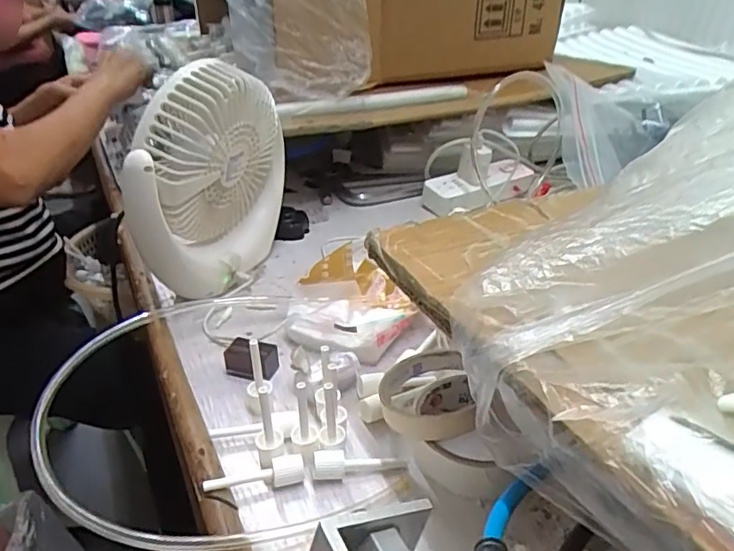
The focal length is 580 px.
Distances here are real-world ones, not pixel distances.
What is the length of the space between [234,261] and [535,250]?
37.6cm

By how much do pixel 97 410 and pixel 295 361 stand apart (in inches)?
19.32

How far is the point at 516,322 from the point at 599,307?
1.41 inches

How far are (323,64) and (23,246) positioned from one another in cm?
51.8

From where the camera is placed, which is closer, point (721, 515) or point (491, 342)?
point (721, 515)

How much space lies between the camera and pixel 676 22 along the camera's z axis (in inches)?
49.20

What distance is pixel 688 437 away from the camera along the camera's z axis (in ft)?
0.66

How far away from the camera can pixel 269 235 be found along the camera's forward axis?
64.0 centimetres

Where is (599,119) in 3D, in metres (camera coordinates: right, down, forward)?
(0.323, -0.217, 0.801)

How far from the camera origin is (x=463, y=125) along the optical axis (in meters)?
0.87

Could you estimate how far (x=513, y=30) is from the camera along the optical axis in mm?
843

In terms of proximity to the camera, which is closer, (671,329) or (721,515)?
(721,515)

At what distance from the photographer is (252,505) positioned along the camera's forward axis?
1.259 feet

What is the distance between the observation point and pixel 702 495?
18.0cm

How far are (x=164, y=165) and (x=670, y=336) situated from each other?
0.40 meters

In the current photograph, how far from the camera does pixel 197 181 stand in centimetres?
50.9

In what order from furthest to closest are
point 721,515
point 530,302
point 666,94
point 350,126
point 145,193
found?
point 666,94 → point 350,126 → point 145,193 → point 530,302 → point 721,515

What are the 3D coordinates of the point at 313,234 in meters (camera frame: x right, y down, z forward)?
(-0.065, -0.050, 0.706)

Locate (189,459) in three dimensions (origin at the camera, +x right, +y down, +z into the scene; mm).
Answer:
(-122, 127, 397)

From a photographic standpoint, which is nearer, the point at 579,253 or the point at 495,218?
the point at 579,253

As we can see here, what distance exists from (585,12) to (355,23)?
26.00 inches

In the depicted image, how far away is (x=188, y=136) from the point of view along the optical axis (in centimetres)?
49.1

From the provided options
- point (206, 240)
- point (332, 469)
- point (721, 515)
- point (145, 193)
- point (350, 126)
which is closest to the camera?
point (721, 515)
